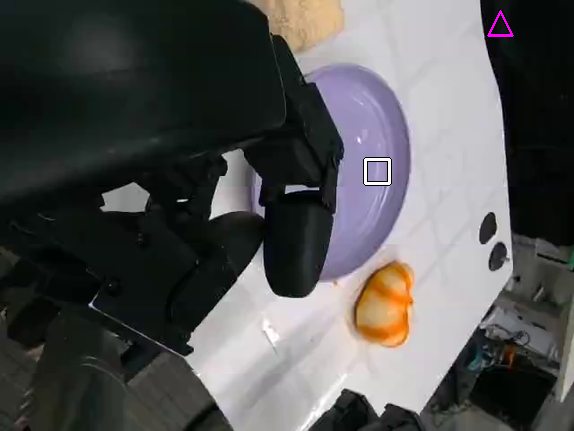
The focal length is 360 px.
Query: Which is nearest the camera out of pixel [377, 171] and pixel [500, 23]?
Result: Pixel [377, 171].
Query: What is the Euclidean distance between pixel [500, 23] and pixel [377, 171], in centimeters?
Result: 55.9 cm.
